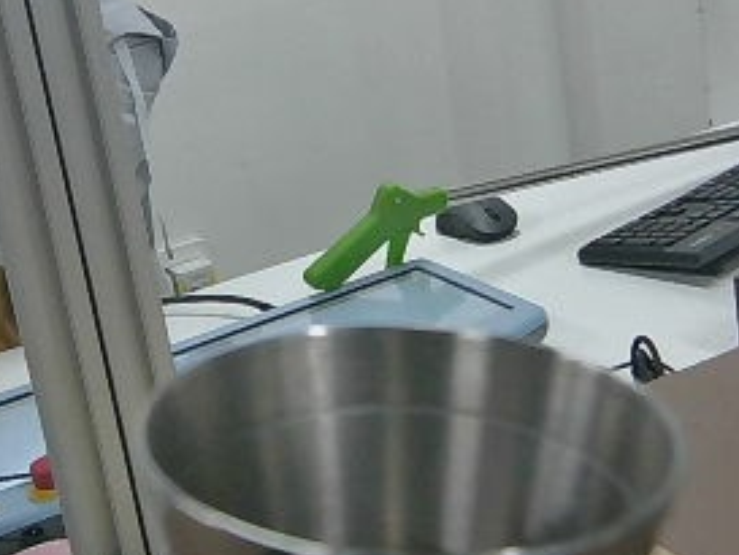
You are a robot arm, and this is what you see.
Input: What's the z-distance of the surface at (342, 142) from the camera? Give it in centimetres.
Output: 282.8 cm
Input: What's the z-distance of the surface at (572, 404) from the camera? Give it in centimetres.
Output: 19.6 cm
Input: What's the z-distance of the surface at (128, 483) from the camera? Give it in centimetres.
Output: 58.1 cm
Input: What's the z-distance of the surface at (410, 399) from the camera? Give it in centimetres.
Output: 20.1 cm
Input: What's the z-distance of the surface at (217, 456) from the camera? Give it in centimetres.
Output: 18.8 cm
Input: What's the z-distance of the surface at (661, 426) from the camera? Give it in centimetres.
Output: 18.7 cm
